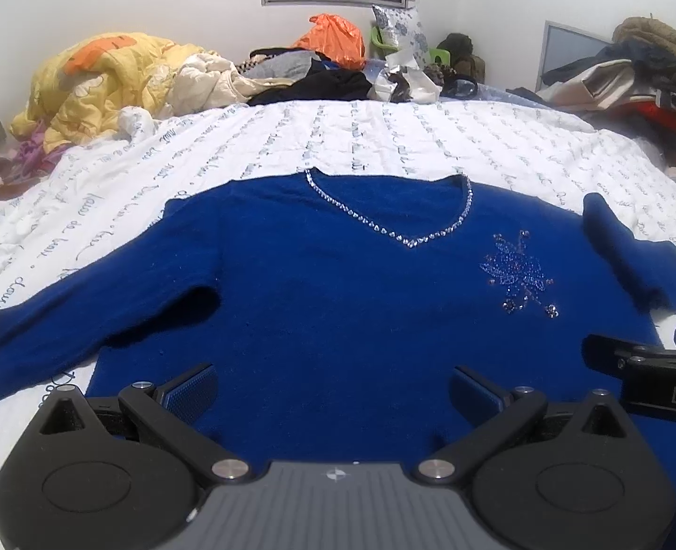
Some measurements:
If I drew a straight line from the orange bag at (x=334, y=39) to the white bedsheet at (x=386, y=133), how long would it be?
115.7 cm
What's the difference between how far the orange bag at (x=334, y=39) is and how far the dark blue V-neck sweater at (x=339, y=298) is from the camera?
109.0 cm
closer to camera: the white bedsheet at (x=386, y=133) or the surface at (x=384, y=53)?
the white bedsheet at (x=386, y=133)
